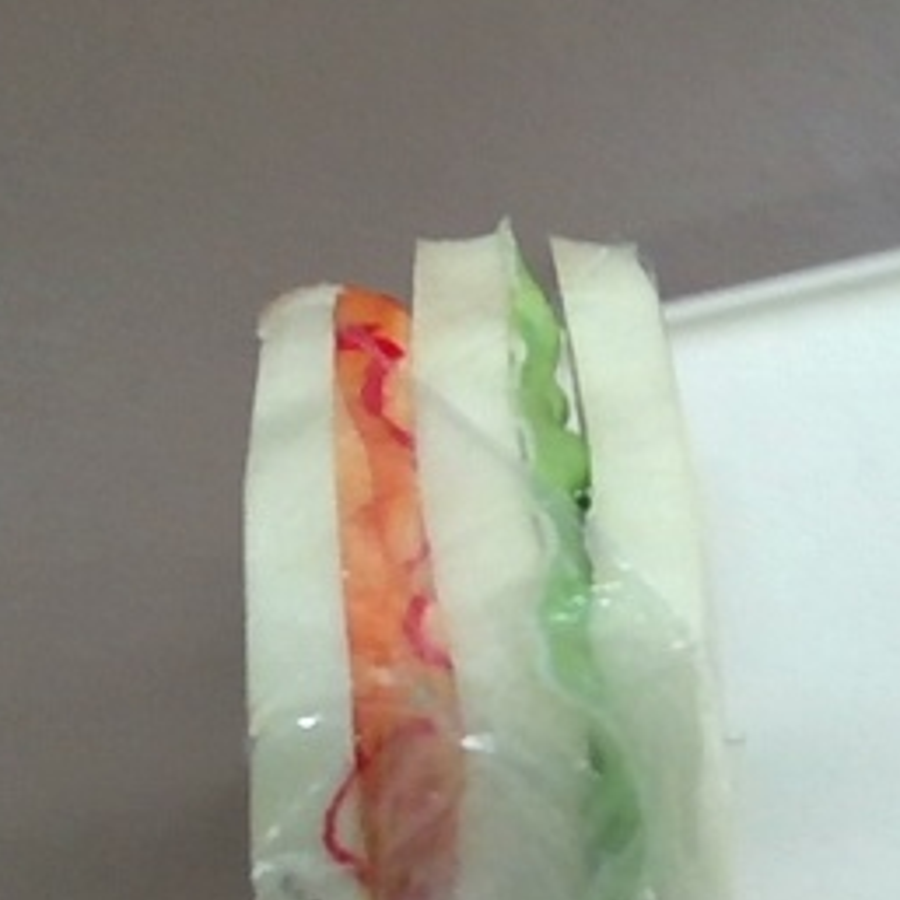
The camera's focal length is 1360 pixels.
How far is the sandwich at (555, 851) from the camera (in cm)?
11.4
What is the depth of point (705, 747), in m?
0.12
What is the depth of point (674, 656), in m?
0.12
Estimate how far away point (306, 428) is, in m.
0.13
